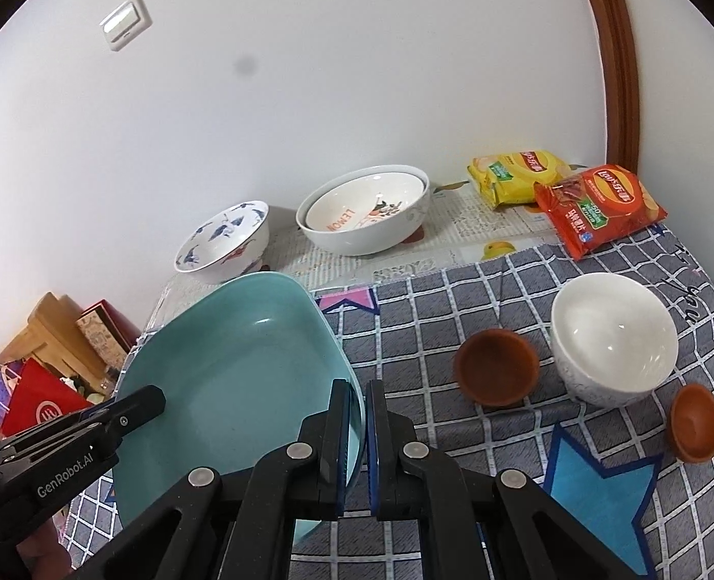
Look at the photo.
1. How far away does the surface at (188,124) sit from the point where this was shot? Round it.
~44 cm
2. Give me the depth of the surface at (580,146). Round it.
~46 cm
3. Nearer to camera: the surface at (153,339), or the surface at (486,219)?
The surface at (153,339)
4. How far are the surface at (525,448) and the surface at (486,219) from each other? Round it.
~32 cm
